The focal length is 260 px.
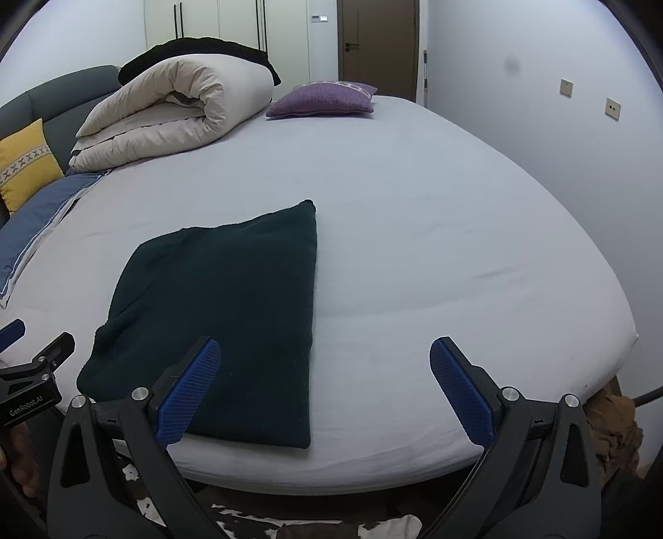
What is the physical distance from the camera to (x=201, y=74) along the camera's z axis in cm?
55.2

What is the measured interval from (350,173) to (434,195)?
0.171m

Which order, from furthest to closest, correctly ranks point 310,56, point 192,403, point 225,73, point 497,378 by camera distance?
point 310,56, point 225,73, point 497,378, point 192,403

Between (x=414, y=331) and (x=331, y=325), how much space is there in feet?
0.274

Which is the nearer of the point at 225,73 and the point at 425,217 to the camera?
the point at 425,217

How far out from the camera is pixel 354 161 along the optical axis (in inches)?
20.73

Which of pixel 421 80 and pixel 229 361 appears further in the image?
pixel 421 80

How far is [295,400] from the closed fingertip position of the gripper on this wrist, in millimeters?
90

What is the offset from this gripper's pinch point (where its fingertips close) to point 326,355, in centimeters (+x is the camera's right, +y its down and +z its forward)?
(0.0, 4.1, 9.9)

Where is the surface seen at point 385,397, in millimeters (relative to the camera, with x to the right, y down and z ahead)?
(51, 108, 198)

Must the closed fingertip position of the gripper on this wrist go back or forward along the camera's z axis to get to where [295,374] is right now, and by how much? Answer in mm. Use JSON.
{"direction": "forward", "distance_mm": 74}

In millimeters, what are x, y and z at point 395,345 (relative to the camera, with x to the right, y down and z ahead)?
(67, 72, 233)

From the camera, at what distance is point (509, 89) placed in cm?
95.1

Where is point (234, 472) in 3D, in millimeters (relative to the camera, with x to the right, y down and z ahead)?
(-74, 165, 152)

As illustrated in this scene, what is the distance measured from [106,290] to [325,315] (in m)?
0.352

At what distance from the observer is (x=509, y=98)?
3.227 feet

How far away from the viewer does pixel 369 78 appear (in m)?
1.861

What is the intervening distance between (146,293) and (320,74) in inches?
92.05

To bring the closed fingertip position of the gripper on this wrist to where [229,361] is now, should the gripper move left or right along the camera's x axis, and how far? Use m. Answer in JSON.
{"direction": "left", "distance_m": 0.085}

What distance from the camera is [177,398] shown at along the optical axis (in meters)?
0.071

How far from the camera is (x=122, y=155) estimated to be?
0.700m

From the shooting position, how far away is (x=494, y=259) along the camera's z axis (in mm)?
312

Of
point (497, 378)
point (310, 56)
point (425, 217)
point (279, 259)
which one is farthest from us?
point (310, 56)

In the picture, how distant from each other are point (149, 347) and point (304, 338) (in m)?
0.158

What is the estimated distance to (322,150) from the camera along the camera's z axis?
23.00 inches

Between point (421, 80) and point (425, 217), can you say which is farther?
point (421, 80)

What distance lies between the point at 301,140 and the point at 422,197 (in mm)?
412
